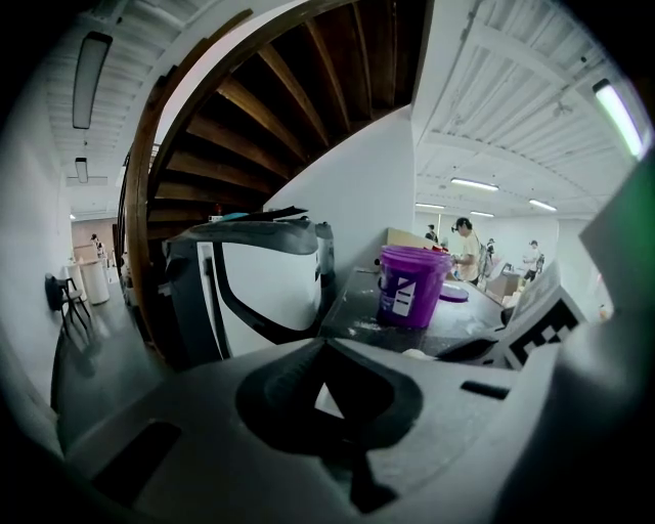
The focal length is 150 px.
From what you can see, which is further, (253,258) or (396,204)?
(396,204)

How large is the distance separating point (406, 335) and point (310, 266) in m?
0.397

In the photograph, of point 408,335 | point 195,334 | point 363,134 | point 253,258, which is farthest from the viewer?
point 363,134

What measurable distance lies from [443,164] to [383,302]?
372.3 centimetres

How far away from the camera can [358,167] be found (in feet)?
4.670

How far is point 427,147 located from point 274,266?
311.8 cm

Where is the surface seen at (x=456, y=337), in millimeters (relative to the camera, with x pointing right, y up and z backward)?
(281, -159, -249)

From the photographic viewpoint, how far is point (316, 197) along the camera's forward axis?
5.234 feet

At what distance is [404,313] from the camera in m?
0.302

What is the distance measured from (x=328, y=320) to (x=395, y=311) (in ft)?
0.497

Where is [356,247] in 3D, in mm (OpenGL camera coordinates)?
(344, 164, -1630)

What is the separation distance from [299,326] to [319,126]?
152.9cm

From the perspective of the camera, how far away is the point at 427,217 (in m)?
4.831

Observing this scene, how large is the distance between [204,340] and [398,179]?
1.931 meters

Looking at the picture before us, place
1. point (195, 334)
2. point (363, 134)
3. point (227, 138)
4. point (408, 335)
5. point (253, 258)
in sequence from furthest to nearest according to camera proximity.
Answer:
point (363, 134), point (227, 138), point (195, 334), point (253, 258), point (408, 335)

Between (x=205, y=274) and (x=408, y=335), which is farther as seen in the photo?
(x=205, y=274)

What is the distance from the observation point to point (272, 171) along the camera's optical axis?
1.293 meters

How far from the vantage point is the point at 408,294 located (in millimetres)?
289

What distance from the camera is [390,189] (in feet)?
4.678

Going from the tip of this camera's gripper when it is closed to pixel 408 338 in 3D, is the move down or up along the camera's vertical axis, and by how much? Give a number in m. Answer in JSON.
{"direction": "down", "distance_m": 0.097}

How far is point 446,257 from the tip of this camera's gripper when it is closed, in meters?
0.298

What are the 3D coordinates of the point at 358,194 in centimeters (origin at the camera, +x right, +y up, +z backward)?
(35.2, 69.8, -149.9)

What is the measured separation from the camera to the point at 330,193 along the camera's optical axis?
1.557m

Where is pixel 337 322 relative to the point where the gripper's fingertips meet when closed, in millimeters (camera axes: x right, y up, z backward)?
(20, -79, -212)

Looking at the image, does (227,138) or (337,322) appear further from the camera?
(227,138)

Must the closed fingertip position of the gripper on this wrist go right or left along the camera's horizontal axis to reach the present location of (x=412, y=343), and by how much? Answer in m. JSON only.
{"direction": "right", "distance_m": 0.160}

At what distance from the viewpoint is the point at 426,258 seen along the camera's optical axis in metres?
0.261
